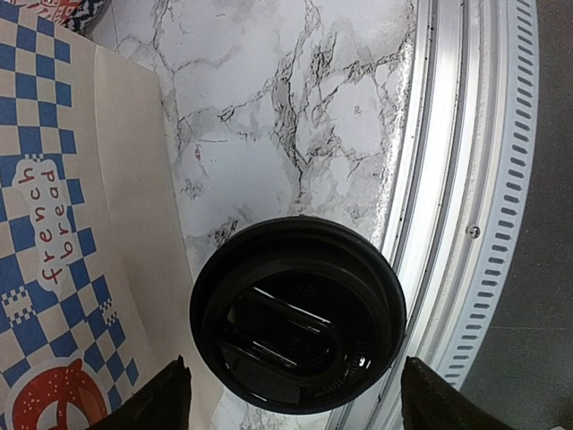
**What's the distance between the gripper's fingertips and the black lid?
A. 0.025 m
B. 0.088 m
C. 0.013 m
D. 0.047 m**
A

